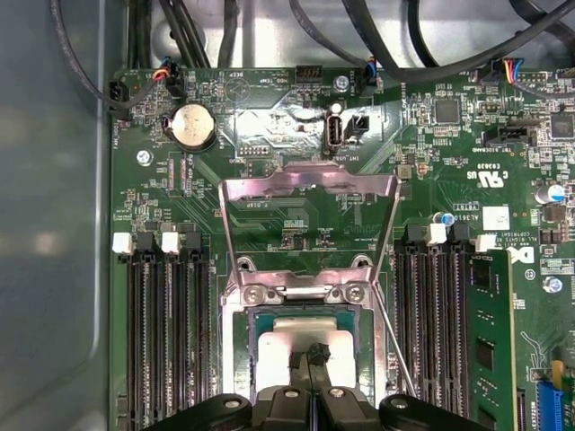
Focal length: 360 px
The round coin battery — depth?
16.5 cm.
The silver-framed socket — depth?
16.5 cm.
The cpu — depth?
15.9 cm.
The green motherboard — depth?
17.0 cm.
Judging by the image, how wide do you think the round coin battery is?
2.4 cm.
